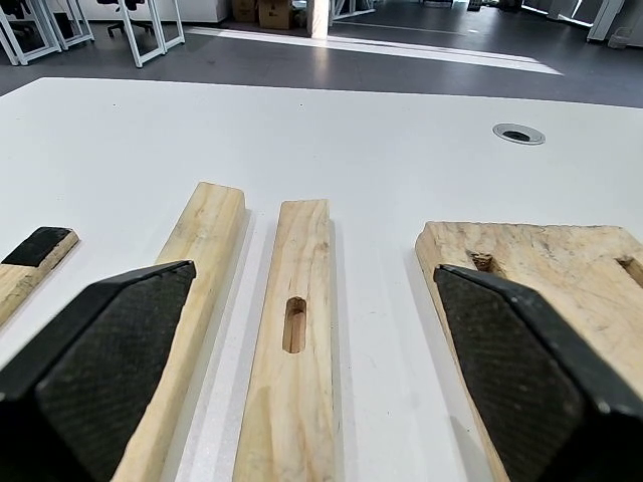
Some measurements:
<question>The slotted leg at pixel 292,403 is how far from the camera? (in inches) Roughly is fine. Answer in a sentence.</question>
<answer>The camera is separated from the slotted leg at pixel 292,403 by 5 in.</answer>
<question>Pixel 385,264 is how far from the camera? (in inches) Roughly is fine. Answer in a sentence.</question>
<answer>The camera is separated from pixel 385,264 by 8 in.</answer>
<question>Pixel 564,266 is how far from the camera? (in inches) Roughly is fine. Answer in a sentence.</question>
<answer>The camera is separated from pixel 564,266 by 7 in.</answer>
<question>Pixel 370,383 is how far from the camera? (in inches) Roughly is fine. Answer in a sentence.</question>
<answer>The camera is separated from pixel 370,383 by 6 in.</answer>
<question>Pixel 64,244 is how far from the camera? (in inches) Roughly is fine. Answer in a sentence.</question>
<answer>The camera is separated from pixel 64,244 by 8 in.</answer>
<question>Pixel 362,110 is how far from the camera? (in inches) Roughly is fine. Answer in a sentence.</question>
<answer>The camera is separated from pixel 362,110 by 16 in.</answer>
